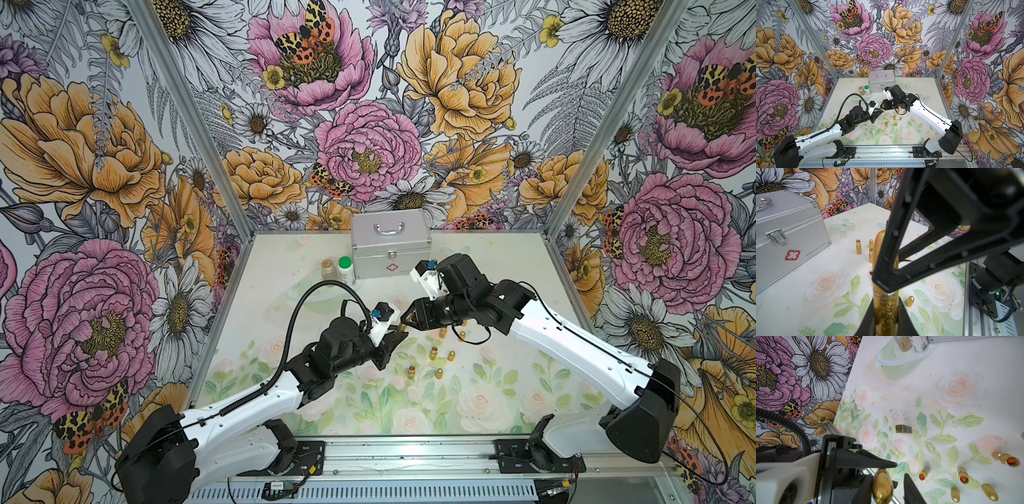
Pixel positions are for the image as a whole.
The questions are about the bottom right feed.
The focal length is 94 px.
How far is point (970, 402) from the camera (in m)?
0.242
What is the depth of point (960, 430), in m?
0.248
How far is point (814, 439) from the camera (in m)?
0.611
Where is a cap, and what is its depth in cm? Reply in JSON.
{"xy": [882, 485], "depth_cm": 8.1}
